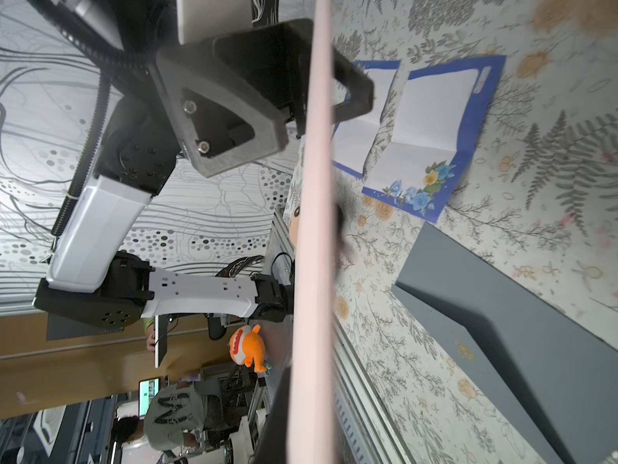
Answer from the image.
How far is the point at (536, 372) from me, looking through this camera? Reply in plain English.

Measured from the camera, the point at (536, 372) is 23.9 centimetres away.

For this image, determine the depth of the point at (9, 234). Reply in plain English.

Relative to the camera, the point at (9, 234) sits at a depth of 57.3 centimetres.

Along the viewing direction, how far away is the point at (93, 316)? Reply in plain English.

The camera is separated from the point at (93, 316) by 32.9 centimetres.

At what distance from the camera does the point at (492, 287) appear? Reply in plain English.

By my estimate, the point at (492, 287) is 27.1 centimetres from the camera.

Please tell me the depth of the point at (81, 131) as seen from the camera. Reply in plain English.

By my estimate, the point at (81, 131) is 52.8 centimetres from the camera.

